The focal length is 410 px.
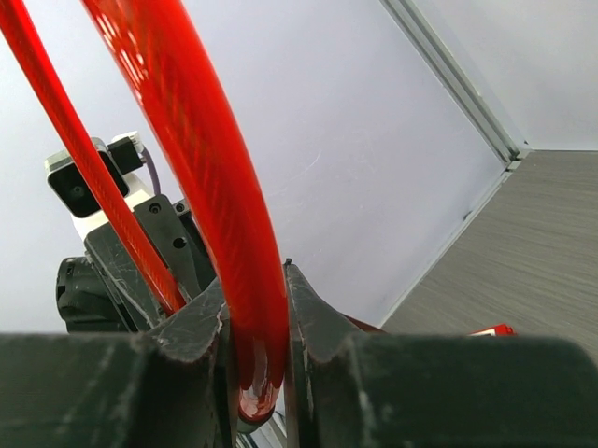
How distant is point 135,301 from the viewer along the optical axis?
21.9cm

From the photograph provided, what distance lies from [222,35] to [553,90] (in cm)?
54.5

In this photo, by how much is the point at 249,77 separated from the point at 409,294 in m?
0.49

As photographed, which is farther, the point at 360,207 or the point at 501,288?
the point at 360,207

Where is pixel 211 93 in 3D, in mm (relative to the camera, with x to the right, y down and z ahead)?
(-17, -25, 77)

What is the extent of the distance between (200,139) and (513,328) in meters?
0.63

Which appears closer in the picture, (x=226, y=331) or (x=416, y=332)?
(x=226, y=331)

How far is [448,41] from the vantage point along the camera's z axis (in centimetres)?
74.8

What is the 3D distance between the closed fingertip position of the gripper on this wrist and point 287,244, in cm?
61.4

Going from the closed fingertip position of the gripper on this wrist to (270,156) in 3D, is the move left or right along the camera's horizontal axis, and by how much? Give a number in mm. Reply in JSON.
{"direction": "left", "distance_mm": 38}

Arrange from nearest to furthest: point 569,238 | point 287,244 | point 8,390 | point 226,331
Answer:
point 8,390, point 226,331, point 569,238, point 287,244

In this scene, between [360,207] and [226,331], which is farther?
[360,207]

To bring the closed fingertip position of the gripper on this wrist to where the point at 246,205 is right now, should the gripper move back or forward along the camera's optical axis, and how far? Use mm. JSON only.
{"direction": "back", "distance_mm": 62}

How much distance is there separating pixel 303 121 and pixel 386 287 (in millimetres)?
383

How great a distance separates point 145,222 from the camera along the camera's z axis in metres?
0.25

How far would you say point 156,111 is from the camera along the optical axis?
2.96 inches

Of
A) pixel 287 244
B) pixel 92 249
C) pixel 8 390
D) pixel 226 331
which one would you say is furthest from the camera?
pixel 287 244

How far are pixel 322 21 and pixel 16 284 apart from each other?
67.7cm

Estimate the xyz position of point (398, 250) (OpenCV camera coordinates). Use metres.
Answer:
(0.203, 0.055, 0.848)

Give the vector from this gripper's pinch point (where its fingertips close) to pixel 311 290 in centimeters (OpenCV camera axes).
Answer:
(1.7, 0.1, -3.6)

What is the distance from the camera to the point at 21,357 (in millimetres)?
32

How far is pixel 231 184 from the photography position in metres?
0.08

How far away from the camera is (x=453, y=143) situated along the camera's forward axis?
0.84 meters

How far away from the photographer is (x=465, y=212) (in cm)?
88.5

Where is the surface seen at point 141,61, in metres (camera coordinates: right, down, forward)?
(-0.028, -0.029, 0.071)

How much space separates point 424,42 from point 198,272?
2.262ft

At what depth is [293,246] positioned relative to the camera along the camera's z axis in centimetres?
76.8
